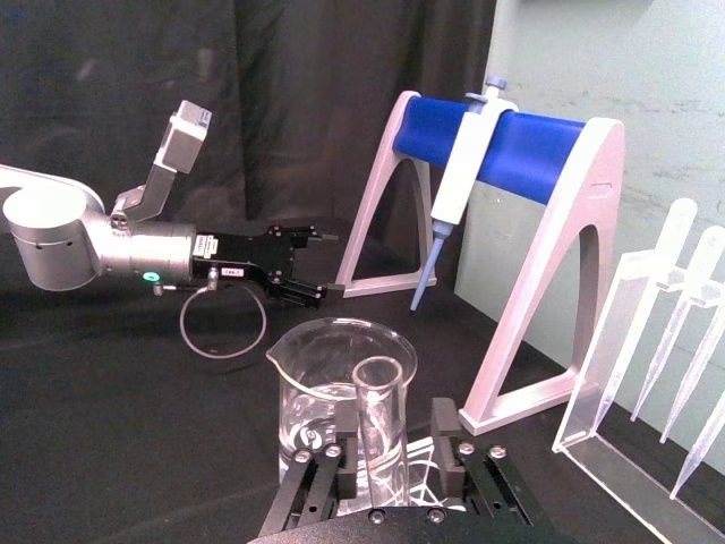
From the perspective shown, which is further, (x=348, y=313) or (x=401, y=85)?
(x=401, y=85)

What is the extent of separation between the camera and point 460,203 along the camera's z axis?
1.402 feet

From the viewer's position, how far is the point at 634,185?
27.59 inches

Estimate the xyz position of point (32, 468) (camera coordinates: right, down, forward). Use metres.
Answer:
(-0.247, 0.147, 0.332)

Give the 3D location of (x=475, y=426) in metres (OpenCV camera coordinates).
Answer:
(0.102, 0.139, 0.401)

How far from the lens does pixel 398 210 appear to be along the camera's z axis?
994 mm

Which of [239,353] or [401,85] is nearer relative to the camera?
[239,353]

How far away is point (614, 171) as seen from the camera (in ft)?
1.13

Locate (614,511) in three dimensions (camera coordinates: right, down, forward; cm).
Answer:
(19.7, 18.6, 34.4)

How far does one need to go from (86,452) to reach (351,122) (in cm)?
73.1

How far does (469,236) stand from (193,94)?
66.1 cm

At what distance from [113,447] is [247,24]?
68.6cm

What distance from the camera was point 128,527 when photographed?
11.74 inches

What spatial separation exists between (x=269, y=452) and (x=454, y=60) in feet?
2.65

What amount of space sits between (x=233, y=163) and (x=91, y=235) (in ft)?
1.55

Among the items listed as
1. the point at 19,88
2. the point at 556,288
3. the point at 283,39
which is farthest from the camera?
the point at 556,288

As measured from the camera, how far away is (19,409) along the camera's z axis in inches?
15.01

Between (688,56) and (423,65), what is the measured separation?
17.35 inches

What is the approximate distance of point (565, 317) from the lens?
857 millimetres

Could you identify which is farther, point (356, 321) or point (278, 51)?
point (278, 51)

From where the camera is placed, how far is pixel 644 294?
319 millimetres

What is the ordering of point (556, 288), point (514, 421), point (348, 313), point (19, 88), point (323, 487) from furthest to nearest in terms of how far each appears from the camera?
point (556, 288) → point (19, 88) → point (348, 313) → point (514, 421) → point (323, 487)

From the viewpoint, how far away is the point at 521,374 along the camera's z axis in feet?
1.65
